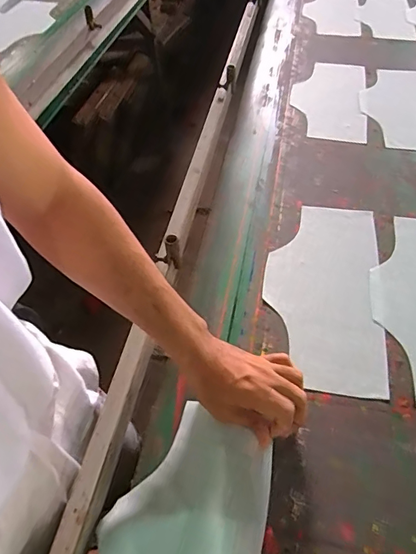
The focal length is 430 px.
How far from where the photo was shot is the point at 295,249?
66.7 cm

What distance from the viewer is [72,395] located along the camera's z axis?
1.769 feet

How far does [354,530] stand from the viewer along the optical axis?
17.32 inches

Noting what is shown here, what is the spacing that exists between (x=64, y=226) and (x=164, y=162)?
5.914ft

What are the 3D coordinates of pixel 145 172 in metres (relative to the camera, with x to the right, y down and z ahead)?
(-0.301, -0.514, 2.083)

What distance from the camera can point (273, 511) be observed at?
45.5 cm

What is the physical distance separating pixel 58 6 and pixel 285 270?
1.121 meters

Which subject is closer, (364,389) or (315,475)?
(315,475)

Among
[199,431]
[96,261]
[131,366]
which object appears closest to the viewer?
[96,261]

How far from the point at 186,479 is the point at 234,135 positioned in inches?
24.96

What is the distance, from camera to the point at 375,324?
575mm

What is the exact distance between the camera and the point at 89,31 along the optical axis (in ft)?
3.629

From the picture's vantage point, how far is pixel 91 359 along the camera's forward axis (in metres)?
0.585

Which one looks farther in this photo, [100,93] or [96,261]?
[100,93]

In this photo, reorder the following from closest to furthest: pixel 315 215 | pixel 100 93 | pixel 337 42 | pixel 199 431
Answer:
pixel 199 431 → pixel 315 215 → pixel 337 42 → pixel 100 93

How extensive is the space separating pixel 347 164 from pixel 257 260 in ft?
0.972

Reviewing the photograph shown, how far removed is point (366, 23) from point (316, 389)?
1075 millimetres

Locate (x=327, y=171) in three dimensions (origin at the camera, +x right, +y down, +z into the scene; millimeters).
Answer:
(223, -197, 773)

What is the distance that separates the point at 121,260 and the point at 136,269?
2.0 centimetres

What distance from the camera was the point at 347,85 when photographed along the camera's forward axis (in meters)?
0.954

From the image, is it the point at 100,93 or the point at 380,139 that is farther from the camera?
the point at 100,93

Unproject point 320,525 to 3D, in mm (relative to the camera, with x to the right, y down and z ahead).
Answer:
(113, 248, 444)

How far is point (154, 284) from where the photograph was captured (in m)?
0.476
